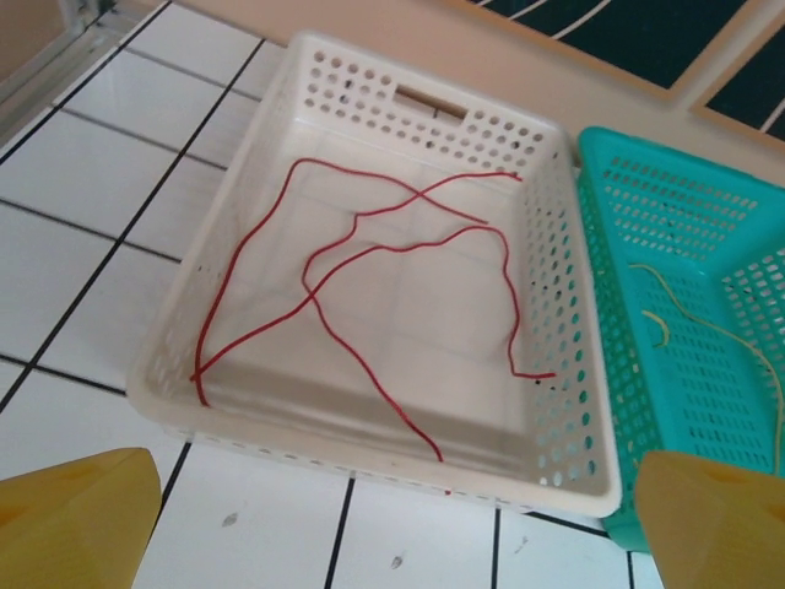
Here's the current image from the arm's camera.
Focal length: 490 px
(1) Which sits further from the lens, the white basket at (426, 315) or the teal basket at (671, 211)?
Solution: It's the teal basket.
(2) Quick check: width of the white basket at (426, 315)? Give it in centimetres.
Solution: Around 25.2 centimetres, I'd say.
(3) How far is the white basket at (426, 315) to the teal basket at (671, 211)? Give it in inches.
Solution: About 10.9 inches, straight-line.
